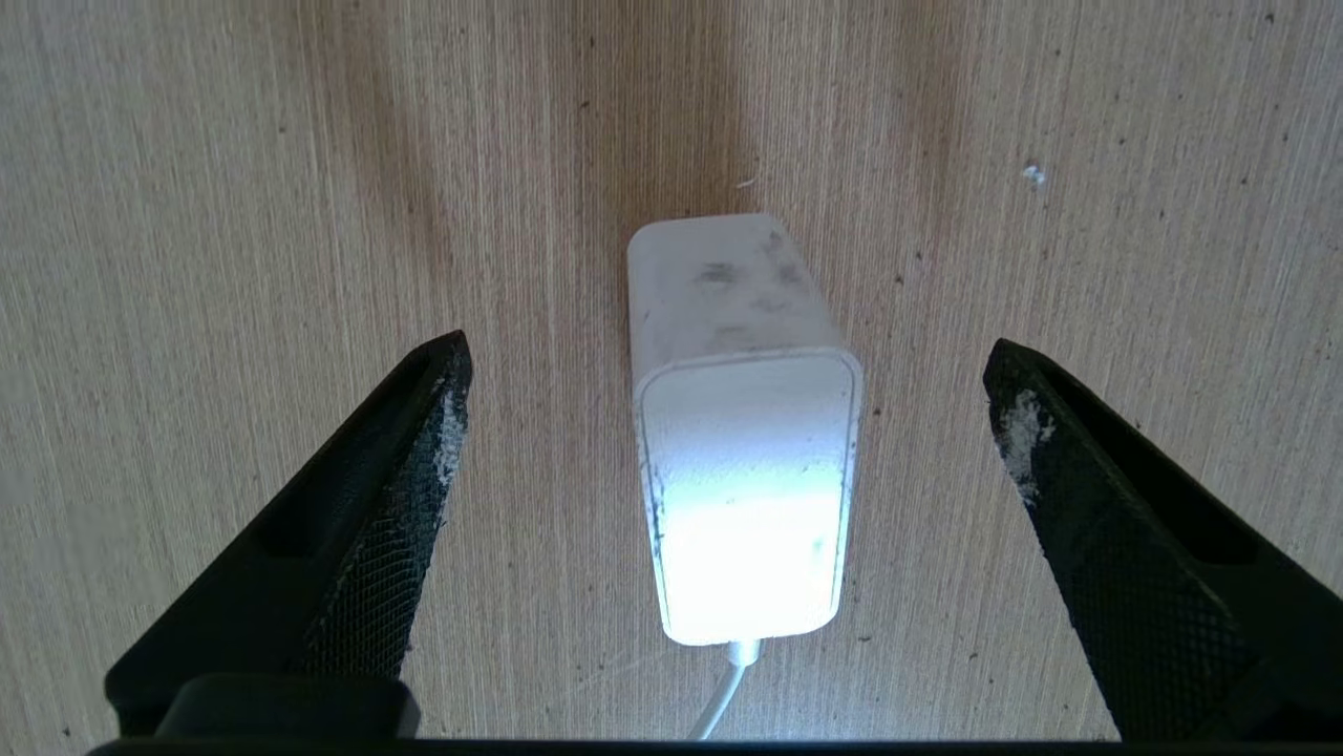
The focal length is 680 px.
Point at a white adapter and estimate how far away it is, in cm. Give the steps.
Position in the image: (740, 419)
Endpoints: (638, 448), (859, 432)
Span in the image = √((859 - 638)² + (448 - 432)²) = 222 px
Actual span ≈ 2.8 cm
Distance = focal length × actual span / span in the image = 680 × 2.8 / 222 = 8.6 cm
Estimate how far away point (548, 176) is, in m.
0.126
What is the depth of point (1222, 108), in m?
0.129
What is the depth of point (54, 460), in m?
0.138
